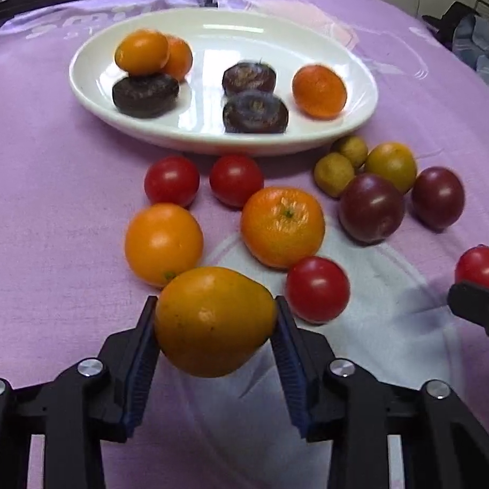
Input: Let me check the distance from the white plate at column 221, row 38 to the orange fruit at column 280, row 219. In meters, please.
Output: 0.254 m
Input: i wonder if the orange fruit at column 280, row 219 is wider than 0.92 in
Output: yes
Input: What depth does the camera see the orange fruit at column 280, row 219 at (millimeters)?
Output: 153 mm
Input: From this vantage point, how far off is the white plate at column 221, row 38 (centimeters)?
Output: 31.1 cm
